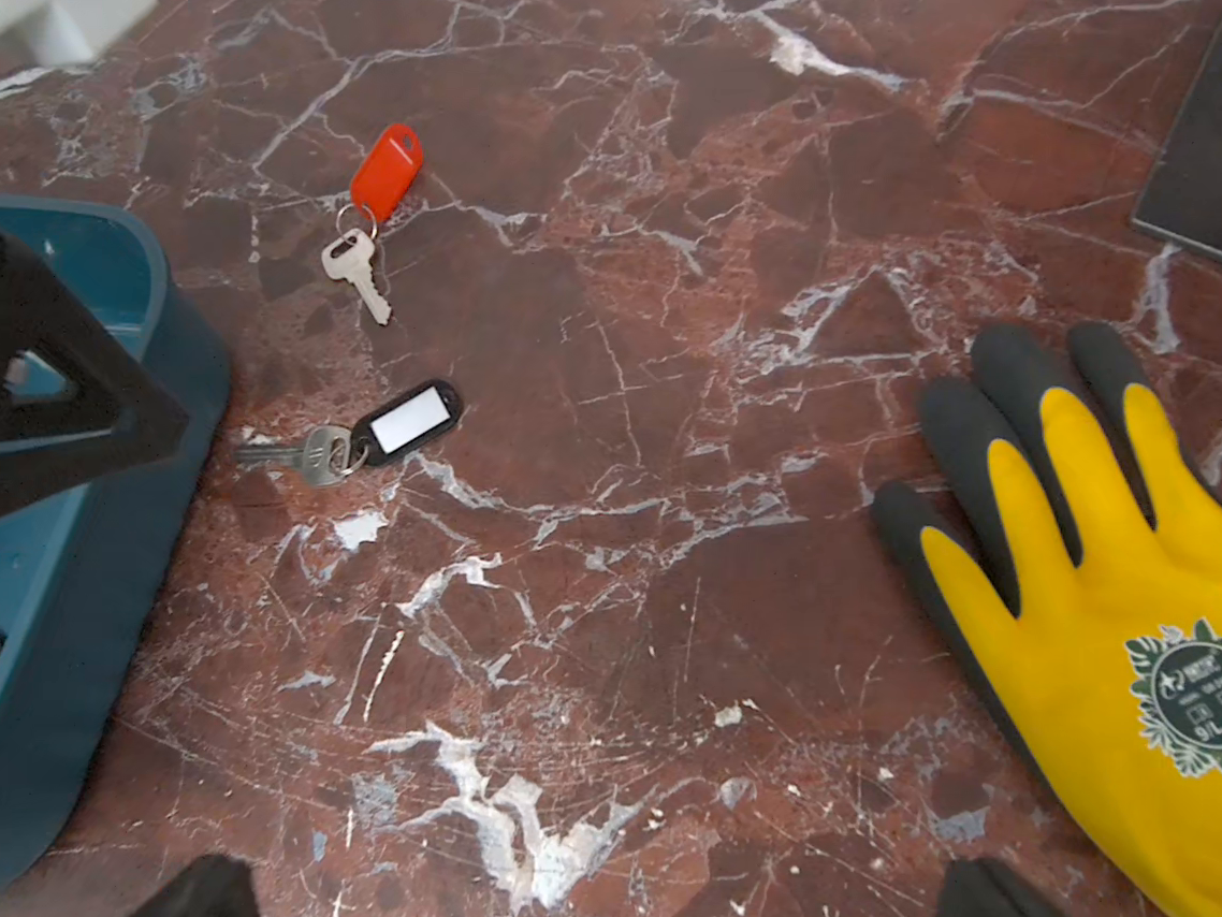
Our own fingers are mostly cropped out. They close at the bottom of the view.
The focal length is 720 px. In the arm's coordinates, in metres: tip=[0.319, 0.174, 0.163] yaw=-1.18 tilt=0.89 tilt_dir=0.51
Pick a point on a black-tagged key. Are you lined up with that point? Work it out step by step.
Black-tagged key: at (420, 416)
Spot straight below the gripper: (667, 847)
Gap right in the picture ~ -0.097 m
Gap up in the picture ~ 0.150 m
Picture right, in the arm's axes = (cos(yaw), sin(yaw)) = (cos(-1.18), sin(-1.18)) = (0.381, -0.925)
Picture up, in the arm's axes = (-sin(yaw), cos(yaw)) = (0.925, 0.381)
Move = gap right * picture right + gap up * picture up = -0.097 * (0.381, -0.925) + 0.150 * (0.925, 0.381) = (0.102, 0.147) m
Target = tip + move = (0.319, 0.174) + (0.102, 0.147) = (0.421, 0.321) m
Distance to move = sqrt(0.102**2 + 0.147**2) = 0.179 m
Lined up (within 0.02 m)? 0.179 >= 0.02, so no
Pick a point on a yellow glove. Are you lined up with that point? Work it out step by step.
Yellow glove: at (1201, 719)
Spot straight below the gripper: (667, 847)
Gap right in the picture ~ 0.155 m
Gap up in the picture ~ 0.033 m
Picture right, in the arm's axes = (cos(yaw), sin(yaw)) = (cos(-1.18), sin(-1.18)) = (0.381, -0.925)
Picture up, in the arm's axes = (-sin(yaw), cos(yaw)) = (0.925, 0.381)
Move = gap right * picture right + gap up * picture up = 0.155 * (0.381, -0.925) + 0.033 * (0.925, 0.381) = (0.090, -0.131) m
Target = tip + move = (0.319, 0.174) + (0.090, -0.131) = (0.409, 0.043) m
Distance to move = sqrt(0.090**2 + (-0.131)**2) = 0.159 m
Lined up (within 0.02 m)? 0.159 >= 0.02, so no
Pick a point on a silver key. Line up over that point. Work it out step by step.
Silver key: at (349, 259)
Spot straight below the gripper: (667, 847)
Gap right in the picture ~ -0.140 m
Gap up in the picture ~ 0.231 m
Picture right, in the arm's axes = (cos(yaw), sin(yaw)) = (cos(-1.18), sin(-1.18)) = (0.381, -0.925)
Picture up, in the arm's axes = (-sin(yaw), cos(yaw)) = (0.925, 0.381)
Move = gap right * picture right + gap up * picture up = -0.140 * (0.381, -0.925) + 0.231 * (0.925, 0.381) = (0.160, 0.218) m
Target = tip + move = (0.319, 0.174) + (0.160, 0.218) = (0.479, 0.392) m
Distance to move = sqrt(0.160**2 + 0.218**2) = 0.270 m
Lined up before the move (within 0.02 m)? 0.270 >= 0.02, so no
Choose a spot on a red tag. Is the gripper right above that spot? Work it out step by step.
Red tag: at (392, 164)
Spot straight below the gripper: (667, 847)
Gap right in the picture ~ -0.119 m
Gap up in the picture ~ 0.272 m
Picture right, in the arm's axes = (cos(yaw), sin(yaw)) = (cos(-1.18), sin(-1.18)) = (0.381, -0.925)
Picture up, in the arm's axes = (-sin(yaw), cos(yaw)) = (0.925, 0.381)
Move = gap right * picture right + gap up * picture up = -0.119 * (0.381, -0.925) + 0.272 * (0.925, 0.381) = (0.206, 0.214) m
Target = tip + move = (0.319, 0.174) + (0.206, 0.214) = (0.525, 0.388) m
Distance to move = sqrt(0.206**2 + 0.214**2) = 0.297 m
Lined up (within 0.02 m)? 0.297 >= 0.02, so no
